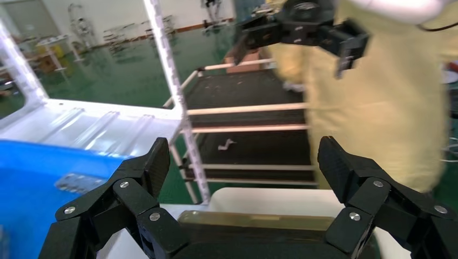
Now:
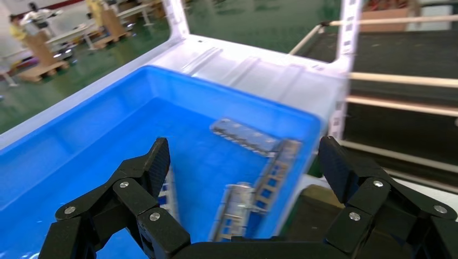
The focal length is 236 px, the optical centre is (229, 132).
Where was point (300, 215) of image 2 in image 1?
hidden
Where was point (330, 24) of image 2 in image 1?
[205, 68]
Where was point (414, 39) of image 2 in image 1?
[265, 75]
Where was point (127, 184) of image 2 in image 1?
on the gripper
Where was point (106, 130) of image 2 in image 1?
out of view
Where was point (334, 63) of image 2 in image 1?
[174, 109]
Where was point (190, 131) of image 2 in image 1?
[36, 192]
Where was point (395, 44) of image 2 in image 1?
[253, 80]
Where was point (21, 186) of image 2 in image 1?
out of view
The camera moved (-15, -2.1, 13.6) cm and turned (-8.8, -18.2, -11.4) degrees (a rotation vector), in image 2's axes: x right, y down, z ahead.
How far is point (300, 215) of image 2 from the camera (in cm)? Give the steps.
Same point in image 1: hidden, so can't triangulate
Depth ≈ 55.1 cm
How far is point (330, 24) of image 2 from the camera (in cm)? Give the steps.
Same point in image 1: (205, 68)
Lens distortion: small
Without the rotation = (205, 68) rotated by (8.8, 18.2, 11.4) degrees = (300, 29)
Disparity in x = 300 - 330 = -30 px
Pixels from centre = 300 - 229 = 71 px
Depth = (focal length × move right - pixels from centre × move ahead) / disparity = (236 × (-15) - 71 × 13.6) / (-30) = (-3540 - 965.6) / (-30) = -4505.6 / (-30) = 150.2 cm
